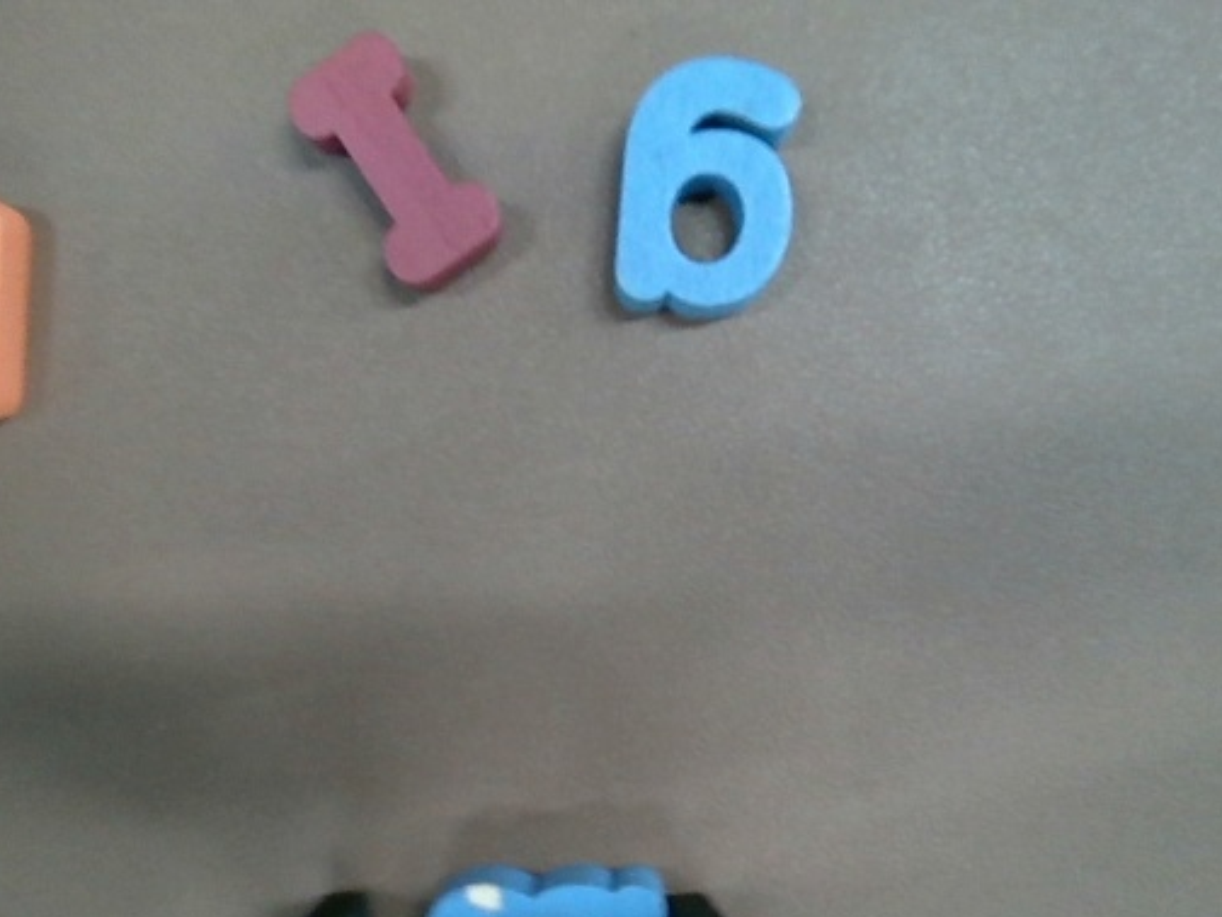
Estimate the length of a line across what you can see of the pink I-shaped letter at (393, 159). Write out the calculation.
Physical size: about 3.4 cm
Edges: (327, 59), (465, 268)
Size in the image = sqrt((465 - 327)^2 + (268 - 59)^2) = 250 px
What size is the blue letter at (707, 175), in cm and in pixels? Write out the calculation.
Physical size: about 3.4 cm
Edges: (699, 317), (715, 58)
Size in the image = sqrt((715 - 699)^2 + (317 - 58)^2) = 259 px
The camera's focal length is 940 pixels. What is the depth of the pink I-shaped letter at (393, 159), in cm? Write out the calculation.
Depth = focal length * physical size / size in the image = 940 * 3.4 / 250 = 12.8 cm
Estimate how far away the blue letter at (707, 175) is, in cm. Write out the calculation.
Depth = focal length * physical size / size in the image = 940 * 3.4 / 259 = 12.3 cm
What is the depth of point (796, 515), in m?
0.142
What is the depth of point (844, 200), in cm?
13.6
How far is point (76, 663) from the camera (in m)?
0.149
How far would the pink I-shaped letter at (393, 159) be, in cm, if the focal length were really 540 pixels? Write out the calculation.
Depth = focal length * physical size / size in the image = 540 * 3.4 / 250 = 7.3 cm
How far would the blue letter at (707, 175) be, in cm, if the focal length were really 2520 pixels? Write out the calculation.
Depth = focal length * physical size / size in the image = 2520 * 3.4 / 259 = 33.1 cm
